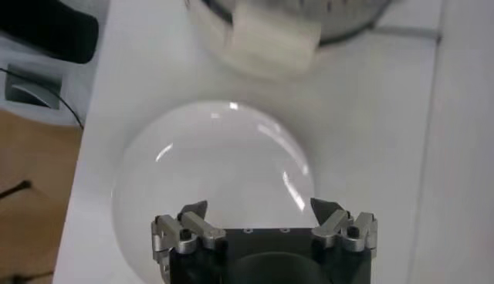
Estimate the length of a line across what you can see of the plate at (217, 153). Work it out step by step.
Actual span ~ 30.2 cm
Edges: (113, 216), (299, 147)
Apparent span = sqrt((299 - 113)**2 + (216 - 147)**2) = 198 px
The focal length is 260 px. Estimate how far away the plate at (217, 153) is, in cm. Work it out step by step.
Distance = focal length * actual span / apparent span = 260 * 30.2 / 198 = 39.7 cm
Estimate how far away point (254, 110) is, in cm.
40.5
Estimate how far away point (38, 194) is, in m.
1.023
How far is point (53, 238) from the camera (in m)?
1.029
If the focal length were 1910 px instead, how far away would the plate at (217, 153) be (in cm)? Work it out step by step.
Distance = focal length * actual span / apparent span = 1910 * 30.2 / 198 = 291.3 cm
